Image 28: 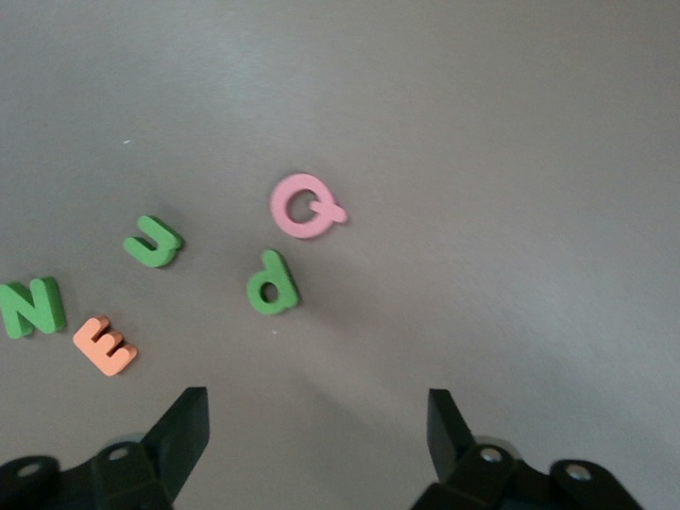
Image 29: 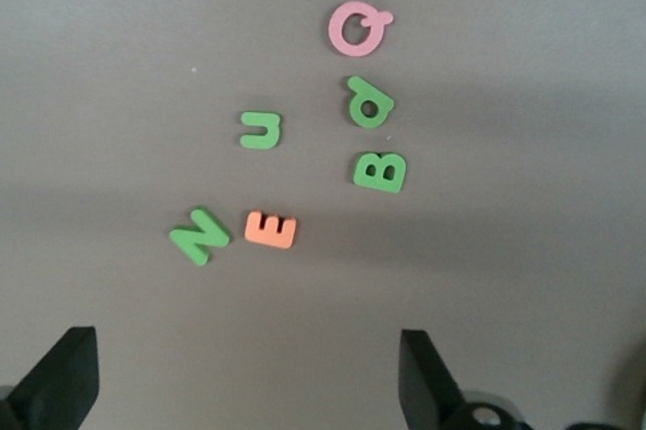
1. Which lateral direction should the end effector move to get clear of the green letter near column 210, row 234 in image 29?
right
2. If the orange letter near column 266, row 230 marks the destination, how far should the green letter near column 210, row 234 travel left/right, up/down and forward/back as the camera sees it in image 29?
right 37 mm, up 3 mm and back 2 mm
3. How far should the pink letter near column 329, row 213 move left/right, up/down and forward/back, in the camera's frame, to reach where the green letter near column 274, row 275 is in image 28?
left 29 mm, down 32 mm and forward 6 mm
